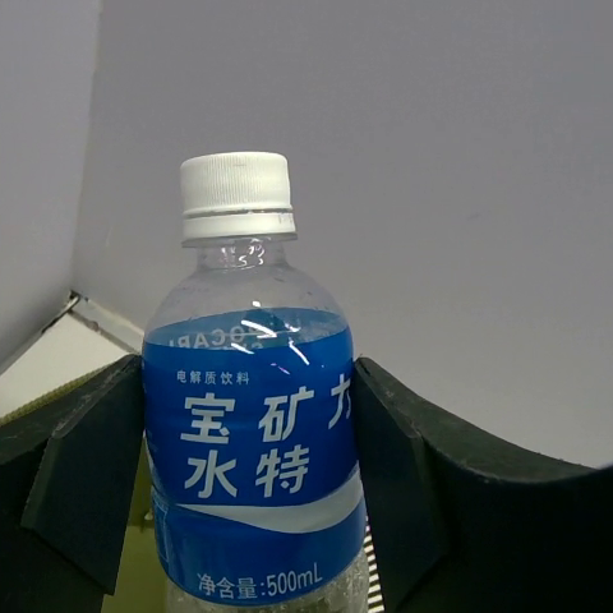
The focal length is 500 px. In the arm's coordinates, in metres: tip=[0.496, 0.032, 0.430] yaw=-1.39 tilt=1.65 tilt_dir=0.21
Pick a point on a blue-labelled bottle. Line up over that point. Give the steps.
Blue-labelled bottle: pixel (259, 511)
Spot straight below the gripper: (250, 368)
Error right in the image ~ 0.002 m
Error up in the image ~ -0.045 m
Image right, in the arm's axes = (cos(yaw), sin(yaw)) = (cos(-1.39), sin(-1.39)) = (0.180, -0.984)
Image up, in the arm's axes = (-sin(yaw), cos(yaw)) = (0.984, 0.180)
Move = error right * image right + error up * image up = 0.002 * (0.180, -0.984) + (-0.045) * (0.984, 0.180) = (-0.044, -0.010) m
New position = tip + move = (0.496, 0.032) + (-0.044, -0.010) = (0.452, 0.022) m
Length of the move = sqrt((-0.044)**2 + (-0.010)**2) = 0.045 m
Lined up already (within 0.02 m)? 0.045 >= 0.02, so no
